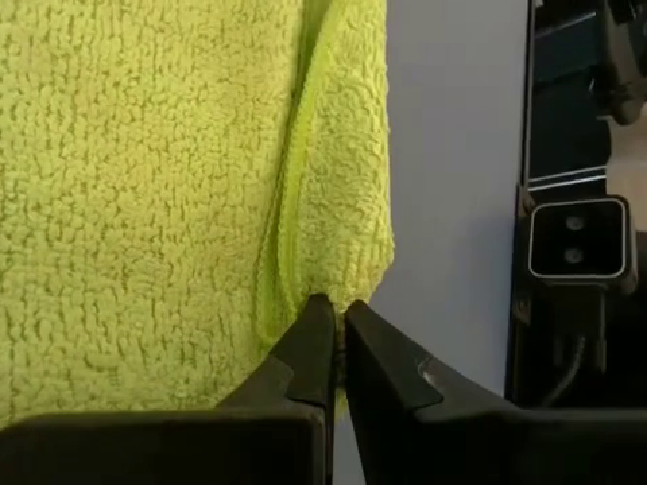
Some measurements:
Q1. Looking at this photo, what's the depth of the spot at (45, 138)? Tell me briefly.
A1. Seen from the camera, the spot at (45, 138) lies at a depth of 3.4 in.

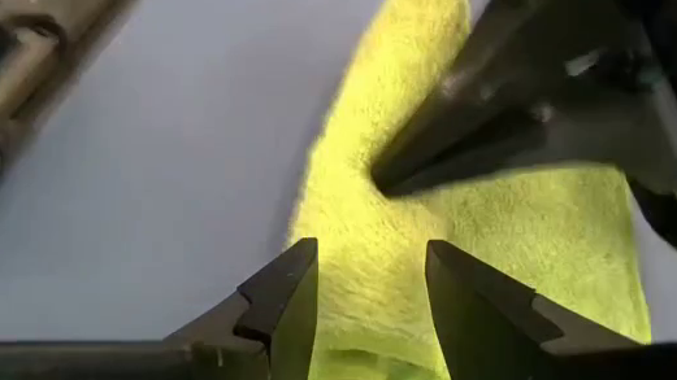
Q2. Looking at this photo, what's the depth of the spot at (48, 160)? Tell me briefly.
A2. Seen from the camera, the spot at (48, 160) lies at a depth of 6.5 in.

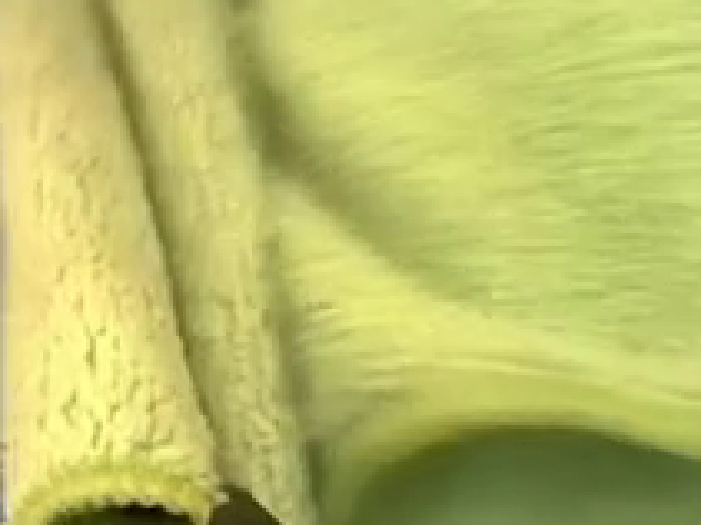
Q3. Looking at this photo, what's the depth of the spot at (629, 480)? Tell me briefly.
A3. Seen from the camera, the spot at (629, 480) lies at a depth of 5.0 in.

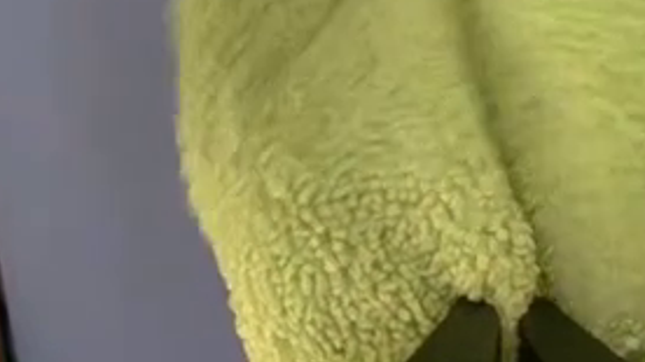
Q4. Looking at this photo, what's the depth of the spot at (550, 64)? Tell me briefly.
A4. Seen from the camera, the spot at (550, 64) lies at a depth of 4.5 in.

